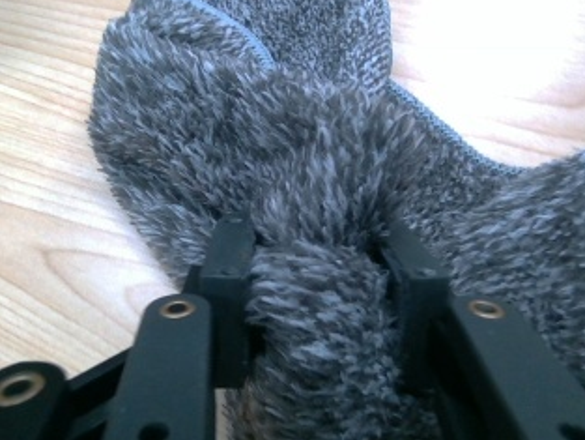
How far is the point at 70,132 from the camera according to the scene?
14.5 cm

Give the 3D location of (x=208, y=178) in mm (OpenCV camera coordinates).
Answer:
(-22, -11, 104)

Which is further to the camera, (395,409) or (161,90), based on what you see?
(161,90)

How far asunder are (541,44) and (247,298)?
16.1cm

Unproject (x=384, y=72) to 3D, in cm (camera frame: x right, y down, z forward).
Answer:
(3.2, -5.3, 14.6)

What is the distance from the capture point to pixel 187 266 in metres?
0.094

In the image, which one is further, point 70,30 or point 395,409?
point 70,30

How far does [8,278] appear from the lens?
118 mm

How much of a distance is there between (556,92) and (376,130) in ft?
0.315

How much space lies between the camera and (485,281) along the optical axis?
0.096 metres

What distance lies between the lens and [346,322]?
0.249 ft

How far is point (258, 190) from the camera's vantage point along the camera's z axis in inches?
3.88

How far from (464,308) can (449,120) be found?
0.093 metres

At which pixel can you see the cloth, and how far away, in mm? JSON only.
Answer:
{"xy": [328, 154], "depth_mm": 94}

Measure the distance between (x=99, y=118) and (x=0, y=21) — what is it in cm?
11.6

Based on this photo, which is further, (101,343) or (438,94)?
(438,94)

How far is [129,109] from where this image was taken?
11.4 cm

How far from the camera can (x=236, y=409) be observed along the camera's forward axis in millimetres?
79
